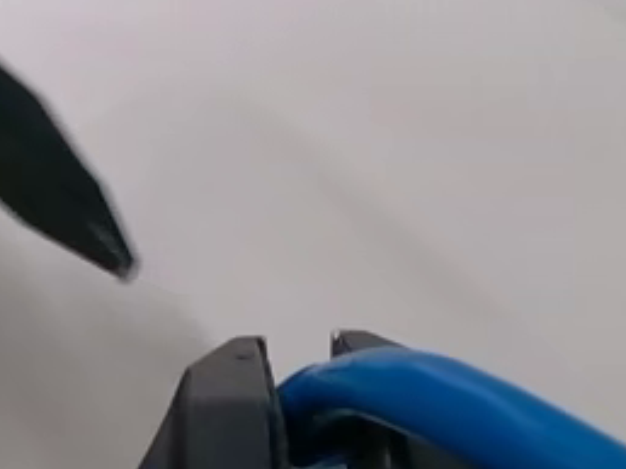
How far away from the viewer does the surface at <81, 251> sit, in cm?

roughly 19.8 centimetres

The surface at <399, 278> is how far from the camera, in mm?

roughly 257 millimetres

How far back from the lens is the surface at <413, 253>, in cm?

roughly 26.2 centimetres

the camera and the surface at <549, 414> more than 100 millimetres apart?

no

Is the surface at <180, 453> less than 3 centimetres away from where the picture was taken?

no

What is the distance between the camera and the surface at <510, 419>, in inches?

roughly 2.5 inches

